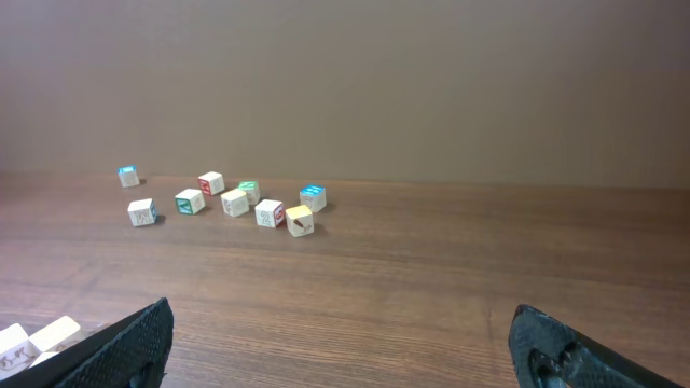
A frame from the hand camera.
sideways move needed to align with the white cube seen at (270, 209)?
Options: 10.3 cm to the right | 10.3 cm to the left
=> 10.3 cm to the left
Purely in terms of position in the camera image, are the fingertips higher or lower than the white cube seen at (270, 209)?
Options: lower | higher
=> lower
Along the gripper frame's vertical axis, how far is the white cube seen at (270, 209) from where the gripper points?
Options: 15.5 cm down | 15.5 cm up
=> 15.5 cm down
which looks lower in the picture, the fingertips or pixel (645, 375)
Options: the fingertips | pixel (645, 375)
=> pixel (645, 375)
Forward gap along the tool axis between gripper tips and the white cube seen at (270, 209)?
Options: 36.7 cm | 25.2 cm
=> 36.7 cm
